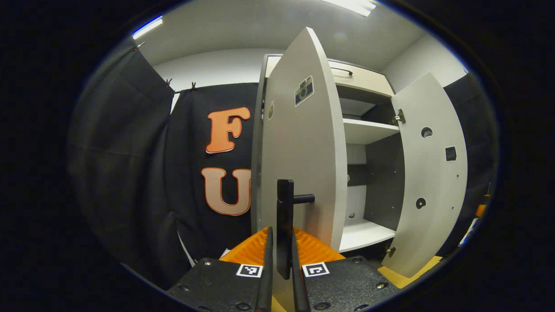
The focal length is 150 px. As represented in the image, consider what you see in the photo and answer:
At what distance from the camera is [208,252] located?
0.70 meters

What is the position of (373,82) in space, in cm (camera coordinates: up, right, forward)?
(29.0, 33.1, 35.0)

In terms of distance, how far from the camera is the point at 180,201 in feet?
2.19

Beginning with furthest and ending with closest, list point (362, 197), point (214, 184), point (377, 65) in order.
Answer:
point (377, 65) → point (214, 184) → point (362, 197)

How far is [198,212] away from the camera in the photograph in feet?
2.38

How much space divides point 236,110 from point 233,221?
2.462 feet

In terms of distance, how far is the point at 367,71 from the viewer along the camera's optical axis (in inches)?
14.27

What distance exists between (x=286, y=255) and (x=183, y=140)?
89.6 centimetres

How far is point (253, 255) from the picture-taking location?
0.08 meters

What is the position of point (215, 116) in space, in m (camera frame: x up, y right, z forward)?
(0.275, -0.386, 0.799)

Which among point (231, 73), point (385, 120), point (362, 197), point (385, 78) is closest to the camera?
point (385, 78)

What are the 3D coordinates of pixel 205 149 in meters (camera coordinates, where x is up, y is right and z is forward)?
(0.043, -0.422, 0.762)

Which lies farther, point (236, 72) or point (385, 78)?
point (236, 72)

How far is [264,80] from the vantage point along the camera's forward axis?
1.170 ft

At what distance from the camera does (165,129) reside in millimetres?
676

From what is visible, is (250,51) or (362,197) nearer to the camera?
(362,197)

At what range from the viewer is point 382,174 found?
1.626ft

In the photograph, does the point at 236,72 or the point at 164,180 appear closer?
the point at 164,180

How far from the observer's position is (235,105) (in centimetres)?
82.1

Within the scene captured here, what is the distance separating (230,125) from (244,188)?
0.41m

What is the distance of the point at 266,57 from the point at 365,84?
1.133 feet

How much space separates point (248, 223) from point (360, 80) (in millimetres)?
914

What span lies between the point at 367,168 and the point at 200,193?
0.93 metres
